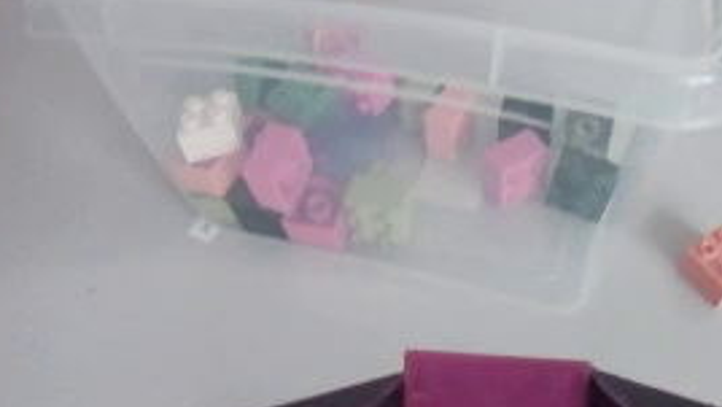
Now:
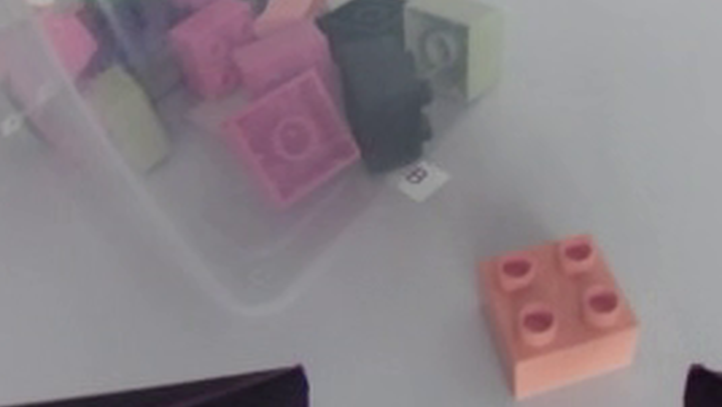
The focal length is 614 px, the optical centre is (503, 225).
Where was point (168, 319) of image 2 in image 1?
[519, 331]
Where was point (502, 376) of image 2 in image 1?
[708, 300]
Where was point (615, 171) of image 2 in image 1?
[701, 183]
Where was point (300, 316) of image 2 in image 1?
[598, 303]
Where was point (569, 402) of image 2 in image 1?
out of view
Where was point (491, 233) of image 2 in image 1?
[663, 232]
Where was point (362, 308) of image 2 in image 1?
[627, 289]
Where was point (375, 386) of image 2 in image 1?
[658, 324]
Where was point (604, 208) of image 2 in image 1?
[706, 206]
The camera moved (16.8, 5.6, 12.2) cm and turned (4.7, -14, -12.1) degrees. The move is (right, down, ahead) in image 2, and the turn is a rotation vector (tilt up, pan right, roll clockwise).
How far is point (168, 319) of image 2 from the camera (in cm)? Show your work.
Same point in image 1: (519, 331)
Lens distortion: too large to triangulate
Depth by eye ≈ 16.6 cm
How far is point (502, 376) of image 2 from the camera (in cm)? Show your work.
Same point in image 1: (708, 300)
Lens distortion: too large to triangulate
Depth by eye ≈ 15.5 cm
